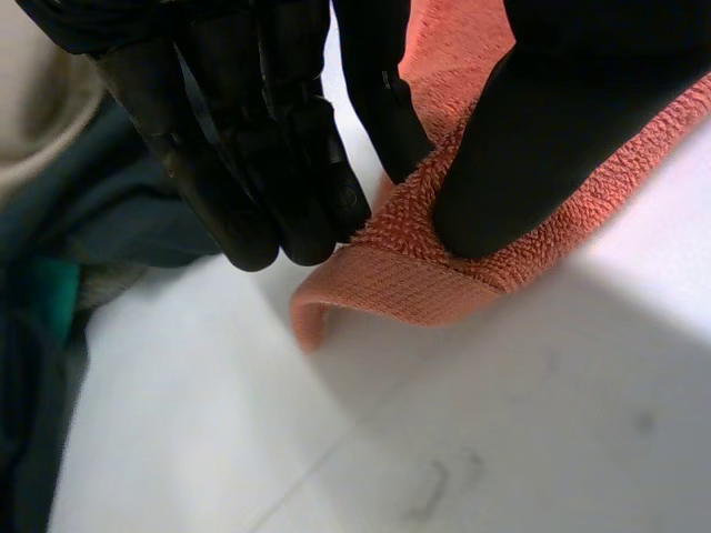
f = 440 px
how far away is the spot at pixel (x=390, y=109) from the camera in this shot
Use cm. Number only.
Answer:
13.7
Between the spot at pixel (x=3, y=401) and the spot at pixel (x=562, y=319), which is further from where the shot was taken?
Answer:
spot at pixel (x=3, y=401)
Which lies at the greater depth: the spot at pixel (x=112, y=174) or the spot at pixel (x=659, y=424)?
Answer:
spot at pixel (x=112, y=174)
